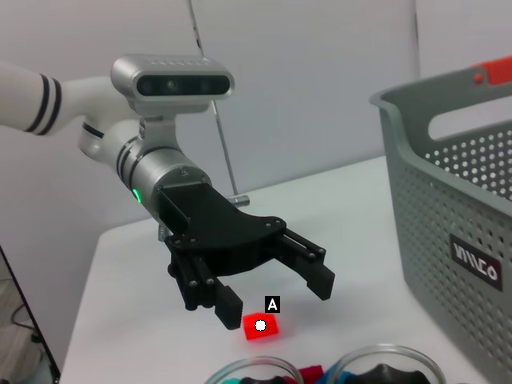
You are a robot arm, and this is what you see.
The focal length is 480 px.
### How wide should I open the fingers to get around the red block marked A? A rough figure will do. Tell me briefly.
I'd put it at 2 centimeters.

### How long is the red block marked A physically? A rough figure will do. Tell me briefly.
Around 3 centimeters long.

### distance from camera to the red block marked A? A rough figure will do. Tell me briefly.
Roughly 47 centimeters from the viewpoint.

